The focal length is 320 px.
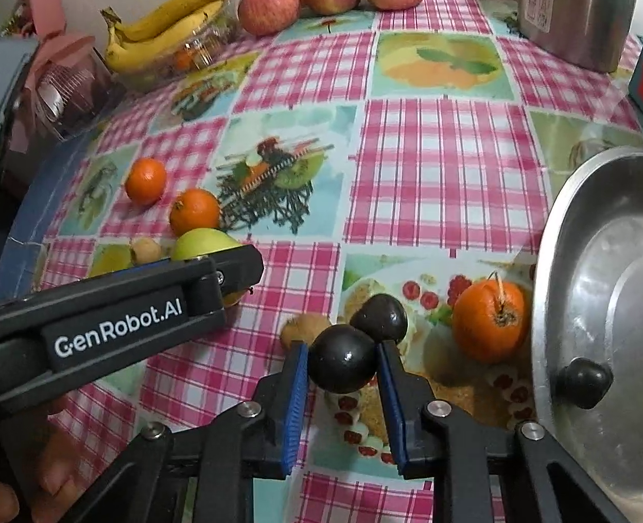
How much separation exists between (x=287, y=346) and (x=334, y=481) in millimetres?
74

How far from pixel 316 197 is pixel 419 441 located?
0.516ft

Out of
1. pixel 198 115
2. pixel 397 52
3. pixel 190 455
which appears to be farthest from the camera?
pixel 198 115

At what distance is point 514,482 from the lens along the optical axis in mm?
52

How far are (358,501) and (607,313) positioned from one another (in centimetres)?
16.4

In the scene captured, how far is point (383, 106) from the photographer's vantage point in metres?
0.21

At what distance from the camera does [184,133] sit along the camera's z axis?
274 millimetres

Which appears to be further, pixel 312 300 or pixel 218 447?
pixel 312 300

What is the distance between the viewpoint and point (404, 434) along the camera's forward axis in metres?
0.07

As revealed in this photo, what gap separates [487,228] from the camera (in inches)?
6.19

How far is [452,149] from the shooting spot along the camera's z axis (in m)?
0.18

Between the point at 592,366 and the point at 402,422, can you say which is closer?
the point at 402,422

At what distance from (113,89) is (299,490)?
683 mm

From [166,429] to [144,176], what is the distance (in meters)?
0.22

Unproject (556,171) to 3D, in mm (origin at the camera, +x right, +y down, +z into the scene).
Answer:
(149, -59, 156)

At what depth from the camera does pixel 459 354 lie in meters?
0.14

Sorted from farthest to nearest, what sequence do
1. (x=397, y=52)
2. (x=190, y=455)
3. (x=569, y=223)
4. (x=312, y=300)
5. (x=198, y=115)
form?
(x=198, y=115) → (x=397, y=52) → (x=312, y=300) → (x=569, y=223) → (x=190, y=455)

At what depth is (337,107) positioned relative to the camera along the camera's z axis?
0.739 ft

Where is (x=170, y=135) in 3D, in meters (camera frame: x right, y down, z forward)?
(-0.157, -0.130, 0.281)

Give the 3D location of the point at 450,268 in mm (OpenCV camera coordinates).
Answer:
(67, 3, 155)

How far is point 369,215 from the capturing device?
18.1 cm

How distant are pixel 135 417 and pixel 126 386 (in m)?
0.02

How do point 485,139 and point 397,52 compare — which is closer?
point 485,139
